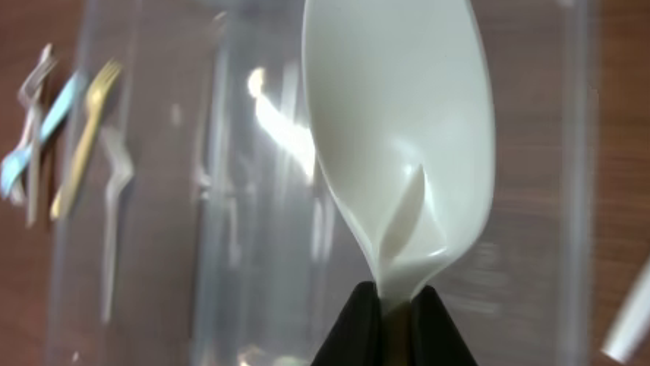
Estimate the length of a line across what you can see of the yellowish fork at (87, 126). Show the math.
Physical span ≈ 16.3 cm
Edges: (54, 220), (111, 60)
Span in the image = √((111 - 54)² + (220 - 60)²) = 170 px
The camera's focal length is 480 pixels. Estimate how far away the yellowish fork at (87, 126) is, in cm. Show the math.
Depth = focal length × physical span / span in the image = 480 × 16.3 / 170 = 46.0 cm
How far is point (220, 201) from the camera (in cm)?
36.6
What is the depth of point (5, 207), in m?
0.490
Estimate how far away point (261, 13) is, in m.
0.368
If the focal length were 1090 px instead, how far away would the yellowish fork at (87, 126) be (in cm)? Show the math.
Depth = focal length × physical span / span in the image = 1090 × 16.3 / 170 = 104.5 cm
